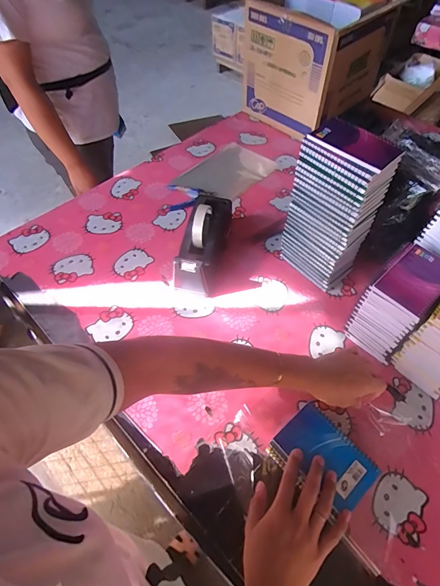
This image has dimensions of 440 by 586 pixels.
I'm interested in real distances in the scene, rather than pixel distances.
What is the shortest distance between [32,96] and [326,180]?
3.119 ft

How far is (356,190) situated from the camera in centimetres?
50.9

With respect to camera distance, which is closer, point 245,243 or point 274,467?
point 274,467

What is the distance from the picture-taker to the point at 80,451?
1390 millimetres

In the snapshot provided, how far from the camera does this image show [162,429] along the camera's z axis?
56.3cm

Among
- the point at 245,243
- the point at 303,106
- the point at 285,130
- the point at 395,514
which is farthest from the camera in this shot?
the point at 285,130

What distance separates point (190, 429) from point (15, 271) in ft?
1.663

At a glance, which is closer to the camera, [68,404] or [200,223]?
[68,404]

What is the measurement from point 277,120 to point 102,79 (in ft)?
1.863

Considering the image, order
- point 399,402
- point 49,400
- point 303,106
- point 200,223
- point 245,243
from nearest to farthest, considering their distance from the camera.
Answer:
point 49,400
point 399,402
point 200,223
point 245,243
point 303,106

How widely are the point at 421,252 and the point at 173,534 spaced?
1.235m

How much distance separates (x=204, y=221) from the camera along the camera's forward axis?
0.674m

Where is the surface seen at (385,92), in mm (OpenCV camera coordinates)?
(1134, -1374, 2259)

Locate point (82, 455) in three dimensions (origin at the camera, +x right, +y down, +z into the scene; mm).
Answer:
(-533, 634, 1384)

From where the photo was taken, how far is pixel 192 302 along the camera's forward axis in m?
0.689

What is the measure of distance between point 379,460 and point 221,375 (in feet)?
1.013

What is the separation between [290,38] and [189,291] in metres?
0.726

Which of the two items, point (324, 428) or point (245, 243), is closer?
point (324, 428)

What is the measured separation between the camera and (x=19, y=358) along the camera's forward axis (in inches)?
10.72

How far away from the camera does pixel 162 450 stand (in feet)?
1.784

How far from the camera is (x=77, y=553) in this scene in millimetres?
234

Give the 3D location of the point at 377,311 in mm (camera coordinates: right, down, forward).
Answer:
(260, 30, 552)

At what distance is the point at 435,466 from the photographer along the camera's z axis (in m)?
0.513
